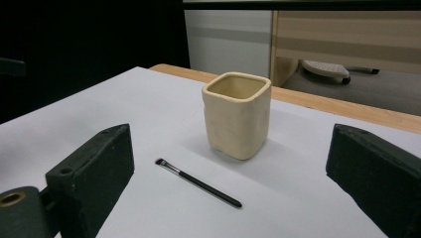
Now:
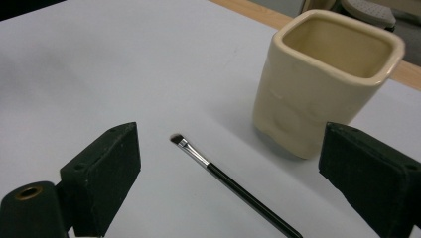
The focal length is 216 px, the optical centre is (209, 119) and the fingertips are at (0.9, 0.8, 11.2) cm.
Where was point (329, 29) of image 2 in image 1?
[239, 81]
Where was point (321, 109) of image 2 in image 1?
[233, 121]
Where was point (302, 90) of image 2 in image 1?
[221, 113]
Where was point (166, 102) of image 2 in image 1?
[152, 142]
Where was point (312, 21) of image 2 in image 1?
[229, 78]
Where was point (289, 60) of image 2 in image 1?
[210, 98]
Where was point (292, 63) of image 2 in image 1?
[212, 100]
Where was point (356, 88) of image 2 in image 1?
[240, 104]
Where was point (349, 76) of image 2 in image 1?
[236, 99]
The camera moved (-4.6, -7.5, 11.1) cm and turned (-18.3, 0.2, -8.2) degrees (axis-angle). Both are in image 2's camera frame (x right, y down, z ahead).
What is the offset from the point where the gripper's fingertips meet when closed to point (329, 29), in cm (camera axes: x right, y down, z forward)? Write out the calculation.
Match in image 1: (239, 81)
Lens distortion: small
Corrected for the turn = (239, 81) rotated by (18.3, -0.2, 8.2) degrees = (253, 9)
Shift in x = 253 - 329 = -76 px
Pixels from centre = 253 - 209 = 44 px
Depth = (focal length × move right - pixels from centre × move ahead) / shift = (216 × (-4.6) - 44 × 11.1) / (-76) = (-993.6 - 488.4) / (-76) = -1482 / (-76) = 19.5 cm
Right of the camera ≈ 10.9 cm
Down from the camera ≈ -8.3 cm
Offset = (right, down, depth) - fingertips = (10.9, -8.3, 19.5) - (0.9, 0.8, 11.2) = (10.0, -9.1, 8.3) cm
Between the fingers? no
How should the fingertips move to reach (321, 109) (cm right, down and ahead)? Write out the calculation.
Match in image 1: (233, 121)
Lens distortion: small
Corrected for the turn = (233, 121) rotated by (18.3, -0.2, 8.2) degrees = (238, 54)
Shift in x = 238 - 321 = -83 px
Pixels from centre = 238 - 209 = 29 px
Depth = (focal length × move right - pixels from centre × move ahead) / shift = (216 × (-4.6) - 29 × 11.1) / (-83) = (-993.6 - 321.9) / (-83) = -1315.5 / (-83) = 15.8 cm
Right of the camera = (x - centre x) × depth / focal length = (321 - 209) × 15.8 / 216 = 8.2 cm
Down from the camera = (y - centre y) × depth / focal length = (109 - 119) × 15.8 / 216 = -0.7 cm
Offset = (right, down, depth) - fingertips = (8.2, -0.7, 15.8) - (0.9, 0.8, 11.2) = (7.3, -1.5, 4.6) cm
Between the fingers? no
